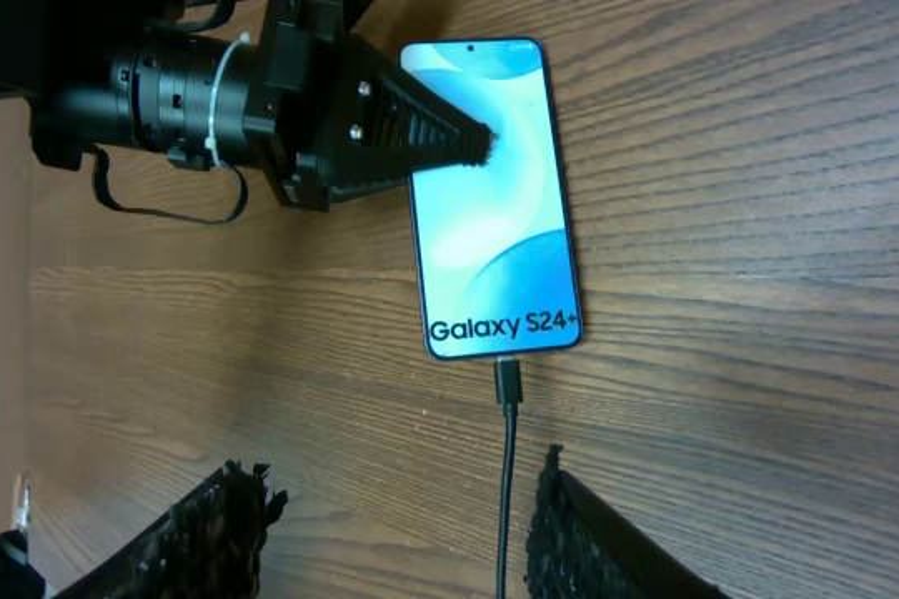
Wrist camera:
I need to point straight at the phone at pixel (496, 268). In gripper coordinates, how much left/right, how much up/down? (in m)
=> Move the gripper 0.043m to the right and 0.025m down.
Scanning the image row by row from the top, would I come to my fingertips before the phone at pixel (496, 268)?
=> No.
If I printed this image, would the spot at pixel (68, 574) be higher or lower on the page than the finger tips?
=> In the image, the spot at pixel (68, 574) appears lower than the finger tips.
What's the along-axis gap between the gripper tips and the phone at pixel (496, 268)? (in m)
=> The phone at pixel (496, 268) is 0.172m ahead.
